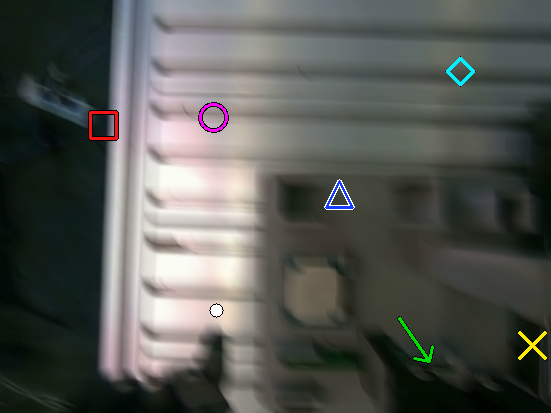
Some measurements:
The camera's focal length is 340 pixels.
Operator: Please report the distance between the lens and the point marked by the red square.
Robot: approx. 111.7 cm
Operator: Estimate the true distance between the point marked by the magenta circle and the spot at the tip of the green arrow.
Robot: approx. 27.4 cm
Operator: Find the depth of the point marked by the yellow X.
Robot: approx. 28.3 cm
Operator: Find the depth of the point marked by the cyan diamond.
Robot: approx. 30.0 cm
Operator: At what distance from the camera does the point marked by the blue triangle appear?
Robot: approx. 29.4 cm
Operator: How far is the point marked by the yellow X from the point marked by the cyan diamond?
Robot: approx. 24.3 cm
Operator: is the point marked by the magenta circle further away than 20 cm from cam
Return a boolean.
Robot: true
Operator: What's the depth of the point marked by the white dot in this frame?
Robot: approx. 30.1 cm
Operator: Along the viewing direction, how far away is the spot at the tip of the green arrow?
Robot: approx. 27.2 cm
